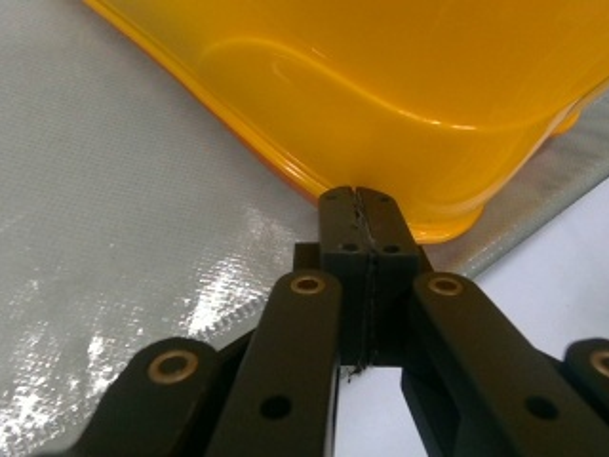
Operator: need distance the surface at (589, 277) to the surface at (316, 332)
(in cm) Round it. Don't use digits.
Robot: Forty-one centimetres.
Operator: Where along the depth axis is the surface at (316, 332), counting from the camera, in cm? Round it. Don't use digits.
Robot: Seven centimetres.
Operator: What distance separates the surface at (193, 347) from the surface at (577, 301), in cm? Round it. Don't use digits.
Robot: Forty centimetres.
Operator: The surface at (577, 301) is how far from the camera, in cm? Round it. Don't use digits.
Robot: Thirty-six centimetres.
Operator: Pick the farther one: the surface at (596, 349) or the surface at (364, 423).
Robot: The surface at (364, 423).
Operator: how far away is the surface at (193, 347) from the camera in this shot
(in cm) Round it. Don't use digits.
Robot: Seven centimetres.
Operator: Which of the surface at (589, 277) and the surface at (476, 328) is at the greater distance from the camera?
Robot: The surface at (589, 277).
